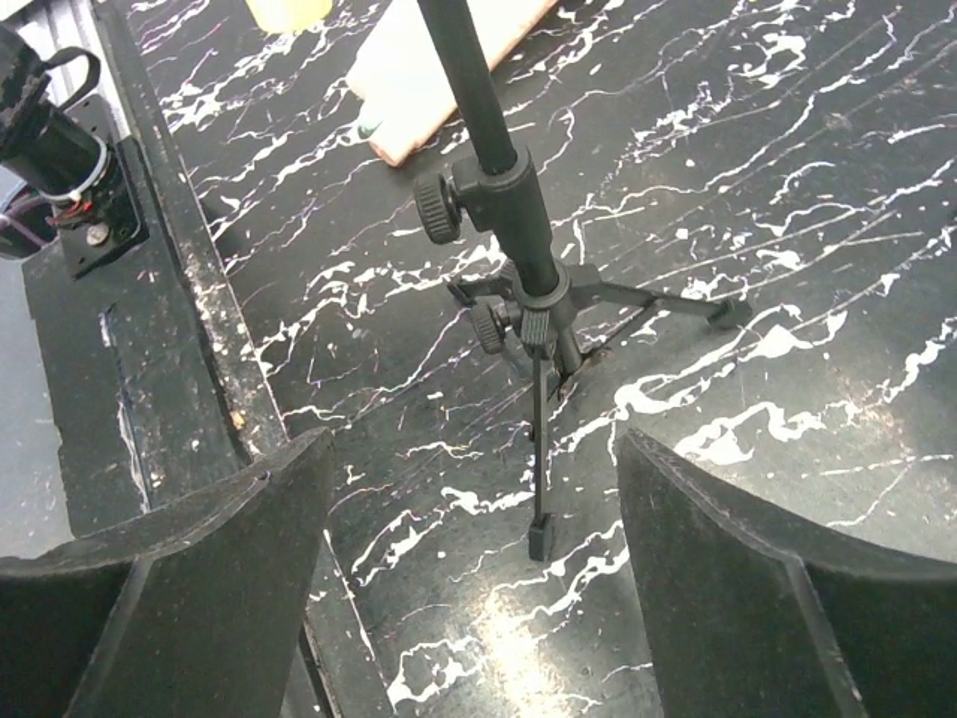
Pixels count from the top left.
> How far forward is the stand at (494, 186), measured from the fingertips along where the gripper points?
about 3.1 in
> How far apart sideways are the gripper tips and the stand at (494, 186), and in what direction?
0.2 in right
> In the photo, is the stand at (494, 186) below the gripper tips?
no
